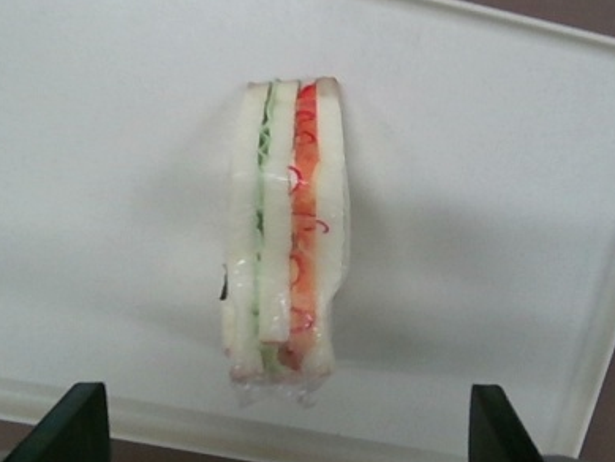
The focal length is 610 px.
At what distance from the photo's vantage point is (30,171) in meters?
0.321

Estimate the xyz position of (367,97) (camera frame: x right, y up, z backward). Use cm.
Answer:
(3.1, 6.9, -31.1)

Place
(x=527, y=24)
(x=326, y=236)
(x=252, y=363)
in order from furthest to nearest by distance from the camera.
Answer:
(x=527, y=24), (x=326, y=236), (x=252, y=363)

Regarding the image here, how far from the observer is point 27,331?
34.4cm

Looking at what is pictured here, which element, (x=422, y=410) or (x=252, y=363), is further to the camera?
(x=422, y=410)

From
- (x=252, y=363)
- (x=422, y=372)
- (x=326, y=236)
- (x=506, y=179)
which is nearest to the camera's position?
(x=252, y=363)

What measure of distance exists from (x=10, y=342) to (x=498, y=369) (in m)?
0.272

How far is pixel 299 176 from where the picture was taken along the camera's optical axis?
0.890ft

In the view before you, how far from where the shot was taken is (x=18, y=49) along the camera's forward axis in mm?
305

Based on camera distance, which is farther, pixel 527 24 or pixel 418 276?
pixel 418 276

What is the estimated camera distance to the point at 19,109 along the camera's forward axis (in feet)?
1.028

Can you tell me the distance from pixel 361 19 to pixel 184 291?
17.1 cm

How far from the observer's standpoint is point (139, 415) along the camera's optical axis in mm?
356

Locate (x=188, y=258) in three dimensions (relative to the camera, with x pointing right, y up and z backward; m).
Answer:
(-0.063, -0.014, -0.333)

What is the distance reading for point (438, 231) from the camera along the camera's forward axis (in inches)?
12.97

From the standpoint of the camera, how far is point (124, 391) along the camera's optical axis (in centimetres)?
35.3

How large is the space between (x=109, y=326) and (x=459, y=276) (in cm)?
19.3

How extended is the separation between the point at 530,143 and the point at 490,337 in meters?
0.112

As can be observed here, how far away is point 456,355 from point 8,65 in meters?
0.282

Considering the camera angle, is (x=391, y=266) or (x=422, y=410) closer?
(x=391, y=266)

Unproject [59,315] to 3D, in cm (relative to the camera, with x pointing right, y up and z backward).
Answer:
(-13.4, -4.5, -34.2)

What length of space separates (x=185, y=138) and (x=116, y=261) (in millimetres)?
77

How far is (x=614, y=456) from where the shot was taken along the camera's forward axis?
14.46 inches
